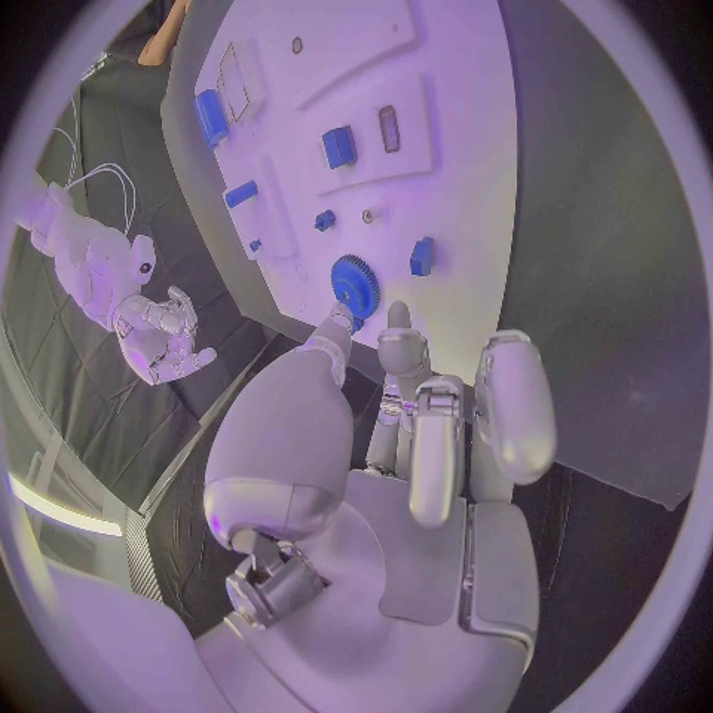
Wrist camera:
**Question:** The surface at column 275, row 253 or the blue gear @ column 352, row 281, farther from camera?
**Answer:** the surface at column 275, row 253

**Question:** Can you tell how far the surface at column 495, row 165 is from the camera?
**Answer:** 8.1 cm

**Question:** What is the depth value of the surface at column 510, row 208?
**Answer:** 8.9 cm

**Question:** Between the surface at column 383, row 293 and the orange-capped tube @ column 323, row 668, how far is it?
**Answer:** I'd need a view that shows the orange-capped tube, and this one doesn't.

